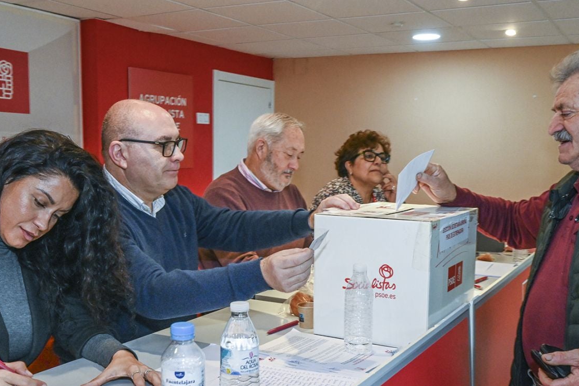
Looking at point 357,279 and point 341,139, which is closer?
point 357,279

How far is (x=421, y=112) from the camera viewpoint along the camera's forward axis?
20.6 ft

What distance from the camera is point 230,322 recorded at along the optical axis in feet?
4.18

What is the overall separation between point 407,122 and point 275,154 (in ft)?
11.1

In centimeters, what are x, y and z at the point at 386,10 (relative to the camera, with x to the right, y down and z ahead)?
(69, -128, 435)

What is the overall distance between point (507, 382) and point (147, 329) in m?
1.61

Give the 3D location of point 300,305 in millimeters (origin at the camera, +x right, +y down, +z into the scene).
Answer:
(34, 354, 1882)

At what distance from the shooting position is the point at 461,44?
18.7ft

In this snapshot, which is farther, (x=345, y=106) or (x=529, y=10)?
(x=345, y=106)

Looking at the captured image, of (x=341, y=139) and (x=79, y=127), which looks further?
(x=341, y=139)

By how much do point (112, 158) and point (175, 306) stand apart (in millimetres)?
654

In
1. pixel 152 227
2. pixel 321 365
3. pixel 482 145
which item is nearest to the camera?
pixel 321 365

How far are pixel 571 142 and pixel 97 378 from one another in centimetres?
133

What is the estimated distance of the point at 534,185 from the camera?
580 centimetres

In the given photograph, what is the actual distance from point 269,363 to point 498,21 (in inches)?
153

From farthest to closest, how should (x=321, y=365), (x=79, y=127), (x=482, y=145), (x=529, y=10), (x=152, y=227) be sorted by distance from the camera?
(x=482, y=145)
(x=79, y=127)
(x=529, y=10)
(x=152, y=227)
(x=321, y=365)

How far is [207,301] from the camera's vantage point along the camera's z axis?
1.58 metres

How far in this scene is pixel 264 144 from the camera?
331 cm

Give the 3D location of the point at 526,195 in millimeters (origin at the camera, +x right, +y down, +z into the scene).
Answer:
(2316, 32, 5877)

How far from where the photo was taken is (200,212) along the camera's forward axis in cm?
236

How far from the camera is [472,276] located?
2019mm

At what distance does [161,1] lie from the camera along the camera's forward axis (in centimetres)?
418

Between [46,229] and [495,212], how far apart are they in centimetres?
150
